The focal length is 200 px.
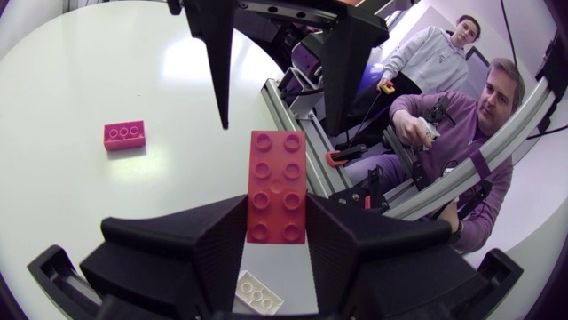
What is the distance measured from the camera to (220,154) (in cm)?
30.1

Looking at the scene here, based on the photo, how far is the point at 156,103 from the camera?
29.5 centimetres

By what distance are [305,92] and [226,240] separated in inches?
12.32

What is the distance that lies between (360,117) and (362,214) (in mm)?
1200

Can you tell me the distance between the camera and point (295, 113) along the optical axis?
0.379 m

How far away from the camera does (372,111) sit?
43.43 inches

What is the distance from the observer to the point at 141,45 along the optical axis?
1.168 ft

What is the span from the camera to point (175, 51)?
0.398 metres

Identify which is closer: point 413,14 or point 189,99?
point 189,99

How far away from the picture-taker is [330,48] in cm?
12.7

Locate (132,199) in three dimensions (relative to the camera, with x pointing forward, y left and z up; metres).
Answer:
(0.197, 0.175, -0.068)

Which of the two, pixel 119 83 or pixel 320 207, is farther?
pixel 119 83

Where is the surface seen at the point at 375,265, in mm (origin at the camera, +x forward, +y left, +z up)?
(36, -23, -28)

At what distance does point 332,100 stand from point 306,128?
0.820 ft

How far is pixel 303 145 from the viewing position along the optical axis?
119 millimetres

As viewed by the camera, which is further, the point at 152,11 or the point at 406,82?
the point at 406,82

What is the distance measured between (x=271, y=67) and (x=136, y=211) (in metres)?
0.483

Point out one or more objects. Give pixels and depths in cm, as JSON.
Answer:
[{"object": "brick", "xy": [277, 186], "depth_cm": 11.0}]
